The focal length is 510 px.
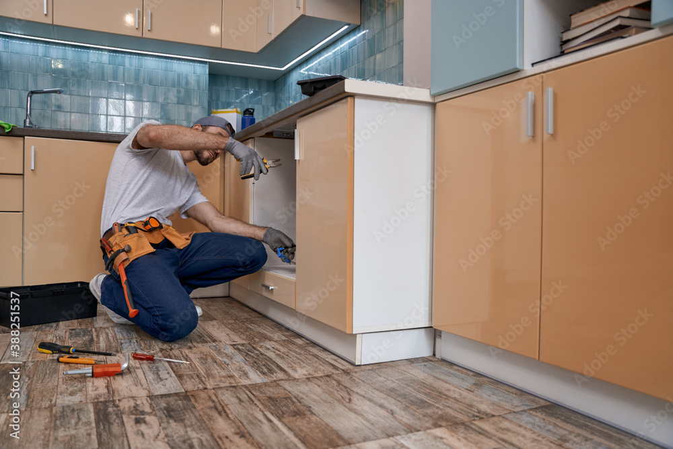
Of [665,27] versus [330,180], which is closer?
[665,27]

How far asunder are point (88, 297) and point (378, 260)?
1487 millimetres

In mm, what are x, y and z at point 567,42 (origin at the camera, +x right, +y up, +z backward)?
(648, 509, -1426)

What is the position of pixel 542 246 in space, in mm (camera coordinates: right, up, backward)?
(534, -56, -1318)

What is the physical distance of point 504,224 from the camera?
1.43 meters

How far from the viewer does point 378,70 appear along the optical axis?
8.79ft

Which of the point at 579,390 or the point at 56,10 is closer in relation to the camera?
the point at 579,390

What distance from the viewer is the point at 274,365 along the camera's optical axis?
1.66m

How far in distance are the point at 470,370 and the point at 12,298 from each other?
1.84 metres

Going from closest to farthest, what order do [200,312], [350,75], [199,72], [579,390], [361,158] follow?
[579,390] → [361,158] → [200,312] → [350,75] → [199,72]

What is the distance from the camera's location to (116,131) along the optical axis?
3670 millimetres

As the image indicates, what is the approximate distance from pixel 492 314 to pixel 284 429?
2.26 ft

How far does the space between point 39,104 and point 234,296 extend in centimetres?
195

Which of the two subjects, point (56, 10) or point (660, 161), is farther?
point (56, 10)

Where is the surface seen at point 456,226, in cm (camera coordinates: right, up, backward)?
(38, -1, -163)

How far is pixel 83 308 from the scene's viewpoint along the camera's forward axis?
7.73 ft

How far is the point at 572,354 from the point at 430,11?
63.3 inches

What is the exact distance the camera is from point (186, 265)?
7.74 ft

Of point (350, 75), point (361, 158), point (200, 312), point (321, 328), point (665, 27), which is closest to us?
point (665, 27)

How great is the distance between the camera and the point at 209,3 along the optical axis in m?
3.53

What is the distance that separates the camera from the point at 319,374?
1.57 metres

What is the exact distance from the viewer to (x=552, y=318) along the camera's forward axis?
1.29 meters

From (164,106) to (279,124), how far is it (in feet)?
6.51
